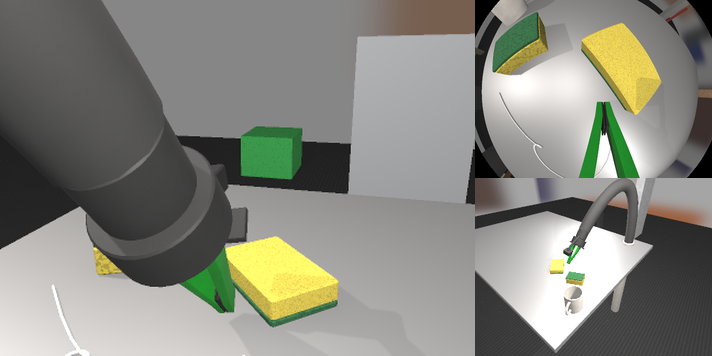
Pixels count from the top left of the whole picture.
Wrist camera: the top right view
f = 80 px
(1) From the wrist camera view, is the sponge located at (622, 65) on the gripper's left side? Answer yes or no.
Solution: No
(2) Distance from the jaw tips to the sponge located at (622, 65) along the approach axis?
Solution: Around 0.021 meters
